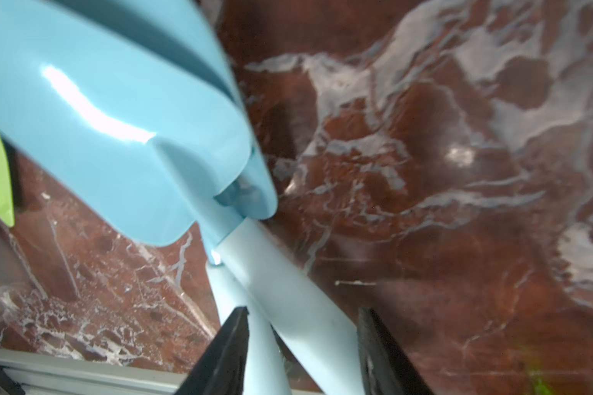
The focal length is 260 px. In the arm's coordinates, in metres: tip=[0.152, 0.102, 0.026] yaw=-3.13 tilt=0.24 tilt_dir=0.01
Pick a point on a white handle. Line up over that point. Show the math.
White handle: at (311, 323)
Where the gripper would land: (304, 317)
Offset right in the image ~ 0.003 m
Offset up in the image ~ -0.003 m
Image right, in the arm's axes = (cos(yaw), sin(yaw)) = (cos(-3.13), sin(-3.13)) = (-1.000, -0.012)
Image up, in the arm's axes = (-sin(yaw), cos(yaw)) = (0.012, -1.000)
Move = offset right * image right + offset up * image up = 0.003 * (-1.000, -0.012) + (-0.003) * (0.012, -1.000) = (-0.003, 0.003) m
New position = tip + move = (0.152, 0.102) + (-0.003, 0.003) = (0.149, 0.105) m
Distance to move = sqrt((-0.003)**2 + 0.003**2) = 0.004 m
Lined up before moving (within 0.02 m)? 0.004 < 0.02, so yes
